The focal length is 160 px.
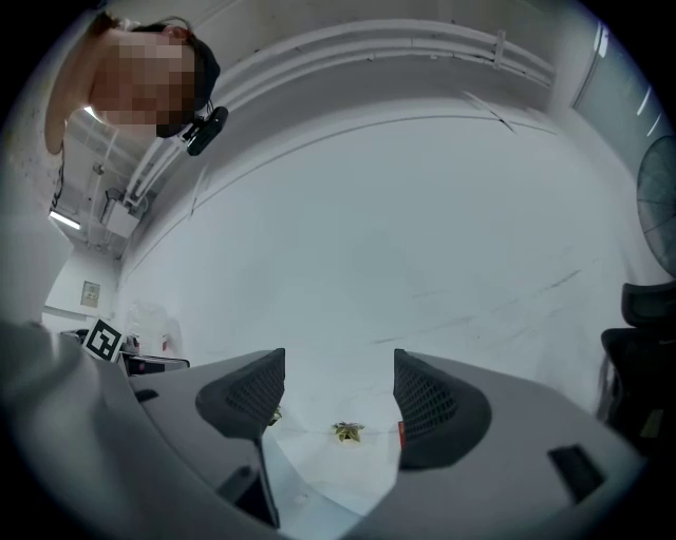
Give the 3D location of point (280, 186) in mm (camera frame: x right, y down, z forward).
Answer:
(-305, -438, 745)

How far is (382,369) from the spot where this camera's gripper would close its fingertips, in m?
0.415

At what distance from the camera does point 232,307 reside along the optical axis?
2.025 ft

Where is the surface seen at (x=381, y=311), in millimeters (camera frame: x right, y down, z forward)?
(130, 126, 466)

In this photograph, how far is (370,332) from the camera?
18.00 inches

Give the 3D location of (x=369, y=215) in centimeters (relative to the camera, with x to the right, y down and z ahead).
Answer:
(11.1, -20.2, 56.6)

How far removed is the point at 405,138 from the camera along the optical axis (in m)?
0.640

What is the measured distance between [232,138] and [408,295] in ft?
7.281

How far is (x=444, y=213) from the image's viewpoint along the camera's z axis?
1.624ft

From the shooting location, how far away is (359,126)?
0.737 meters

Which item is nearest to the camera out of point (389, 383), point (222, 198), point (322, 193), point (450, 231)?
point (389, 383)

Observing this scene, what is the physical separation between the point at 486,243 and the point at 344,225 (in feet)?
1.684

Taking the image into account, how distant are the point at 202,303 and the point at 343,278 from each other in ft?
2.521

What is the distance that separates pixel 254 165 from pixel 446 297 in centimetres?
127.5

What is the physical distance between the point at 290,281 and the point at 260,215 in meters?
0.403

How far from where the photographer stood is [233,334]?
0.580 meters

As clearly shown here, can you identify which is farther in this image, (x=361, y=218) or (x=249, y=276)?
(x=249, y=276)

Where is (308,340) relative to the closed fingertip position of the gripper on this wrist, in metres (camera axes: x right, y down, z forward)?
(-0.093, 0.179, 0.392)

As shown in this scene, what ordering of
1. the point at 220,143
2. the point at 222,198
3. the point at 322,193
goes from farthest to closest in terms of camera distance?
the point at 220,143 → the point at 222,198 → the point at 322,193

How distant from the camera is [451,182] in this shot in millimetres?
517

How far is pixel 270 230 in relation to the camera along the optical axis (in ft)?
2.206

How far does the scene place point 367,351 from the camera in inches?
17.46

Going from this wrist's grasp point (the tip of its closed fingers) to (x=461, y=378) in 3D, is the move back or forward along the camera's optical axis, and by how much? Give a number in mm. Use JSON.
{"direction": "back", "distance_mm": 58}

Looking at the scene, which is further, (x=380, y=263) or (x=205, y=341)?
(x=205, y=341)

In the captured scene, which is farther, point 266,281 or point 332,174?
point 332,174

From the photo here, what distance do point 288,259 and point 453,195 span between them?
0.690 meters

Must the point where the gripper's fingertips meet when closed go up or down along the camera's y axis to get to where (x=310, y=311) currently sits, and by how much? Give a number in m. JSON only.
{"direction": "down", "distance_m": 0.088}
